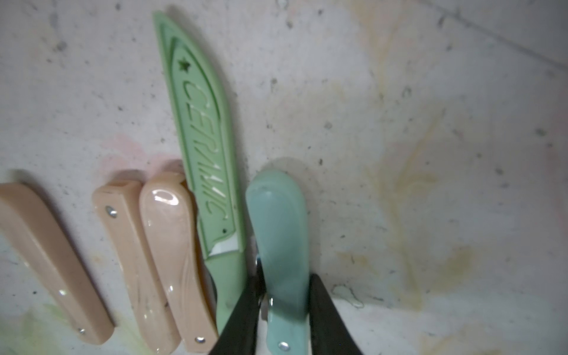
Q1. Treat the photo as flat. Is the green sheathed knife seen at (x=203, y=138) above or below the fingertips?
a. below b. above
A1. b

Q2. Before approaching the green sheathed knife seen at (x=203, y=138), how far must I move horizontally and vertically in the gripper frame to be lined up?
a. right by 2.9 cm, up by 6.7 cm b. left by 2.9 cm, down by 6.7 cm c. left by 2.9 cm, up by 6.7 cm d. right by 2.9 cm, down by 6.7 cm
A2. c

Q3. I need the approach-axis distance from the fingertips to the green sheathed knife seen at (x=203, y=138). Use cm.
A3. 0.7 cm

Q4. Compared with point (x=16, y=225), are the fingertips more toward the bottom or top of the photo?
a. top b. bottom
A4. b

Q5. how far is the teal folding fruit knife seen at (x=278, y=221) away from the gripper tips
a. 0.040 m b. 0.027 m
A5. a

